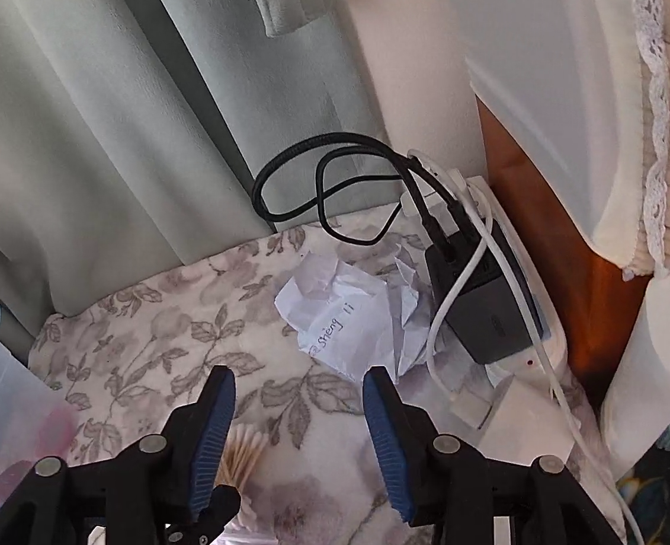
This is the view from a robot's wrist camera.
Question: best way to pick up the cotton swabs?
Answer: Gently, gripping the whole bundle together.

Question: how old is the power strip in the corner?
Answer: Can't tell the power strip's age from a photo.

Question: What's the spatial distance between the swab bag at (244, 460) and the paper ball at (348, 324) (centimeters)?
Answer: 11.9

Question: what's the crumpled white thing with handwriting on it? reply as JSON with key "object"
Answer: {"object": "crumpled paper"}

